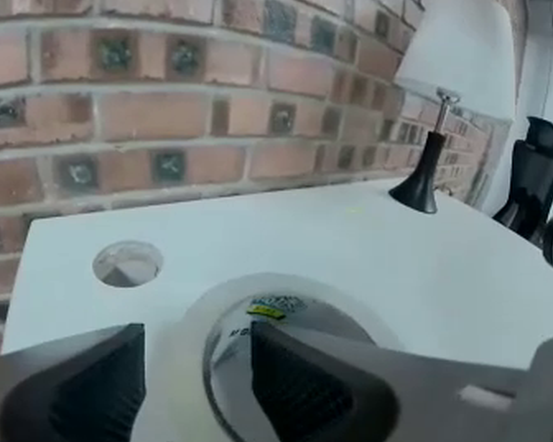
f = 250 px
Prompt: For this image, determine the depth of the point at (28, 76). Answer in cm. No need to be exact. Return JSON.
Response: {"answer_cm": 12}

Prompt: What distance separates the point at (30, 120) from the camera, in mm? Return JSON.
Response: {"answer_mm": 136}

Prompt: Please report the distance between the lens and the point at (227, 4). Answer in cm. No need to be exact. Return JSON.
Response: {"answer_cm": 20}

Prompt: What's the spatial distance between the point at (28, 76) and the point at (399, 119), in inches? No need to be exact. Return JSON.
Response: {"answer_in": 24}

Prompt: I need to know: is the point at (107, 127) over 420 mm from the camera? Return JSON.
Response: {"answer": false}

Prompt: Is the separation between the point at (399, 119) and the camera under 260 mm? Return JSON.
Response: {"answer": false}

